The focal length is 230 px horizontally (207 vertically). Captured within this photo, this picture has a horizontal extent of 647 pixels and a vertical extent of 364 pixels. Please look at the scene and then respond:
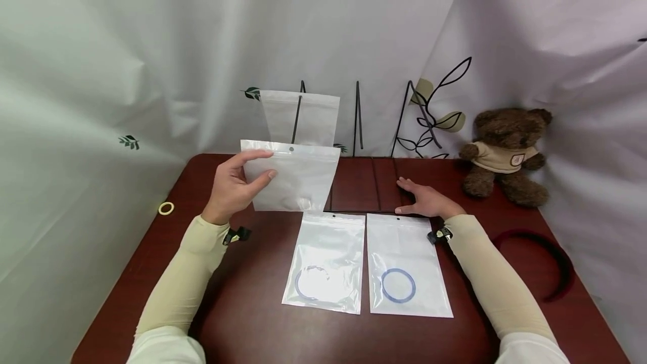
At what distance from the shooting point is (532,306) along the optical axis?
0.385 meters

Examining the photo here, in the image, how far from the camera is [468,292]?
1.583 ft

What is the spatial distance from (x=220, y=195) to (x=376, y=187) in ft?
1.389

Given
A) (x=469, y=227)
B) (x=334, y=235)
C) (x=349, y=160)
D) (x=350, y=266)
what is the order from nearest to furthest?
(x=469, y=227) < (x=350, y=266) < (x=334, y=235) < (x=349, y=160)

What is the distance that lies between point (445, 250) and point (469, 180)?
0.215 m

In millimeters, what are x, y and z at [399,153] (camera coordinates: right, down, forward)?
(219, -99, 714)

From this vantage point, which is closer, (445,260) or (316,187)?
(316,187)

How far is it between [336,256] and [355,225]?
0.315 feet

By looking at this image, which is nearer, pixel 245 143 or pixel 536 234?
pixel 245 143

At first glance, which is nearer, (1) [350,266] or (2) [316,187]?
(2) [316,187]

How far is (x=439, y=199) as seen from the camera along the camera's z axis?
52.7 centimetres

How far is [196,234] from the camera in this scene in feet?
1.248

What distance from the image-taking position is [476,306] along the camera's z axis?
46.6cm

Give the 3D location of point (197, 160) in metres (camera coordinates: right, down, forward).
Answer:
(-0.423, -0.077, 0.749)

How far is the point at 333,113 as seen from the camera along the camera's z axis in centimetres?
50.3

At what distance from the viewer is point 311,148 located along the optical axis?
1.260 feet

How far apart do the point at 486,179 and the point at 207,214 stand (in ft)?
2.087

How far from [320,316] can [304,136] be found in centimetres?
44.3

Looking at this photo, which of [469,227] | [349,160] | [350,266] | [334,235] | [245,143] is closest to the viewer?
[245,143]

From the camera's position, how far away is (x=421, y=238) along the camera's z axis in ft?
1.833

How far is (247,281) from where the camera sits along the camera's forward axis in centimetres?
49.9

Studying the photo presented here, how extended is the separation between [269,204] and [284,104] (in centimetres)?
24.2

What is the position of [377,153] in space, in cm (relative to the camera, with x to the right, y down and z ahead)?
(15.2, -10.0, 72.3)
